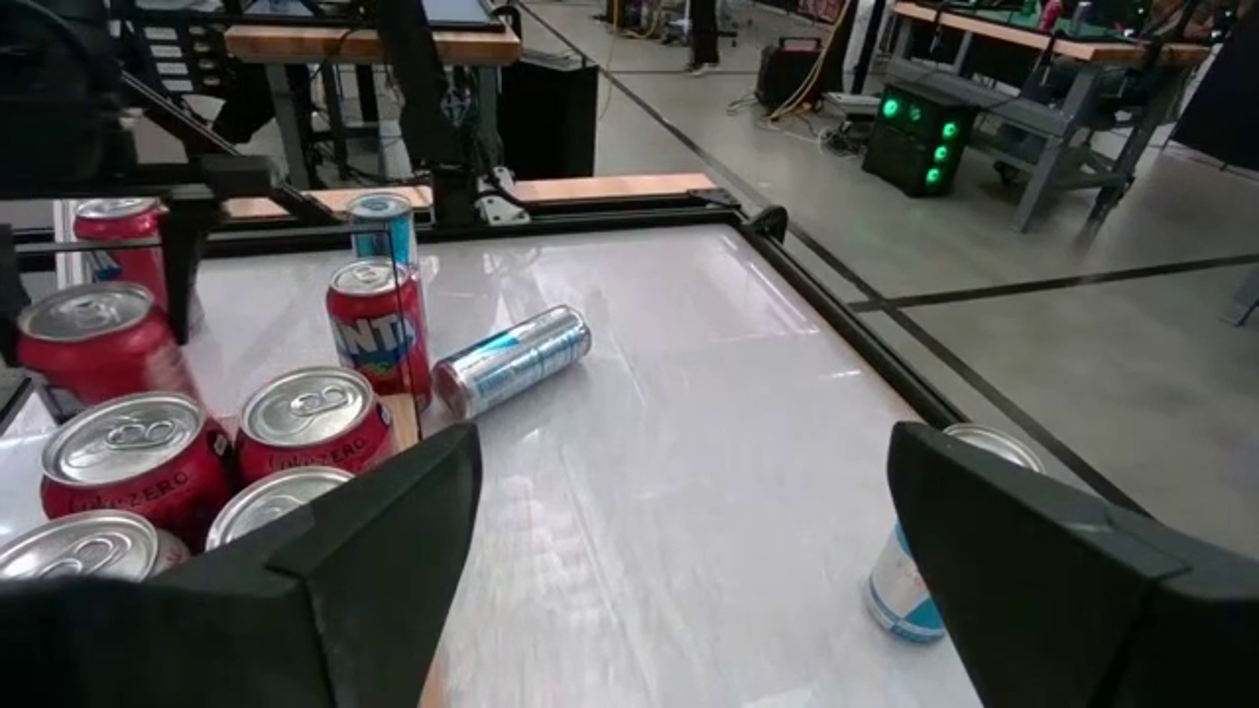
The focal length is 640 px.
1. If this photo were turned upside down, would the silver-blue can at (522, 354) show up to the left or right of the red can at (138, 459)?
left
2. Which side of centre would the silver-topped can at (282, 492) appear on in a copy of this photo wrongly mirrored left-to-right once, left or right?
right
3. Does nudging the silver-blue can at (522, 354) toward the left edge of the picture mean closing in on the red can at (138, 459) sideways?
yes
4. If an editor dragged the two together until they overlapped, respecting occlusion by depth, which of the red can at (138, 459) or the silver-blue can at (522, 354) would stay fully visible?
the red can
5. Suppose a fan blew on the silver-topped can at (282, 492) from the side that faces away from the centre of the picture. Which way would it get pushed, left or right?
right
